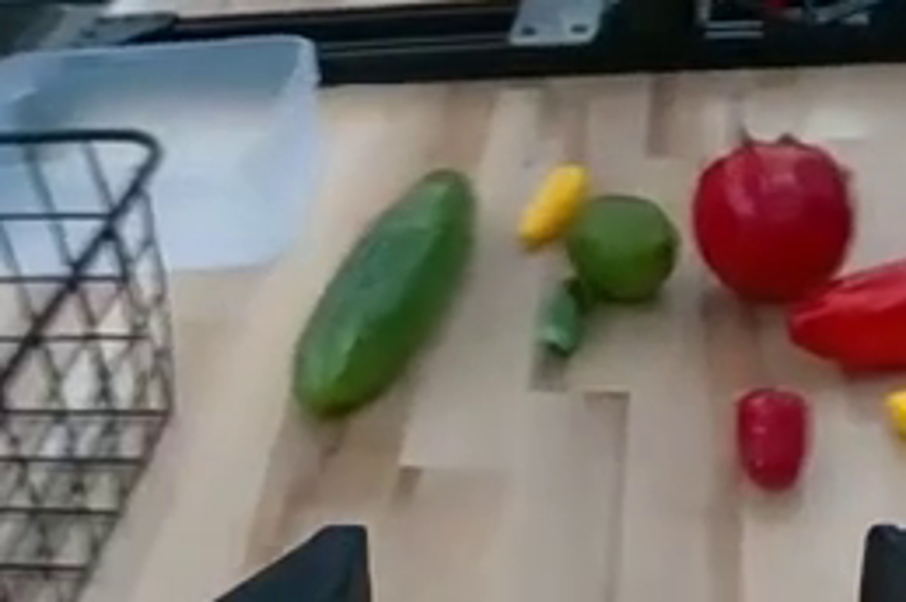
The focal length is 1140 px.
If a cloth were dragged sideways across the view toward the left, which would be the final one it met, the green lime-like fruit near (620, 236) or the green cucumber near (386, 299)? the green cucumber
Suppose the green lime-like fruit near (620, 236) leans over sideways onto the green cucumber. Which side of the green lime-like fruit near (620, 236) should be propped, right or left, camera's view? left
